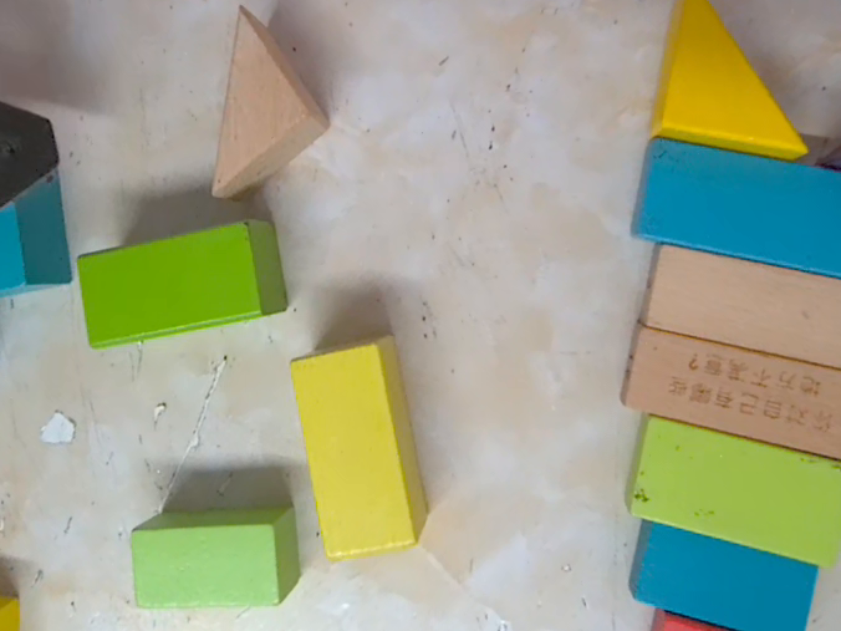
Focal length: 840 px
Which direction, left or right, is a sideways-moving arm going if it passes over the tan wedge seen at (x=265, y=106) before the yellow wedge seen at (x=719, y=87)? right
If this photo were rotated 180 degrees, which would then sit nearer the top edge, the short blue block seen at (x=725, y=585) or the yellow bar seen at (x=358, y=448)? the short blue block
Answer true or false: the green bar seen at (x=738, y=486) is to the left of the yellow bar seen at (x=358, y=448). false
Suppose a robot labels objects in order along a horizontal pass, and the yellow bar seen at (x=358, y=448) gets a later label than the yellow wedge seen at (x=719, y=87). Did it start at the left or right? right
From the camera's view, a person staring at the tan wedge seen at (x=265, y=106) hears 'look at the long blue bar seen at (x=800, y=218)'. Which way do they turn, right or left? right
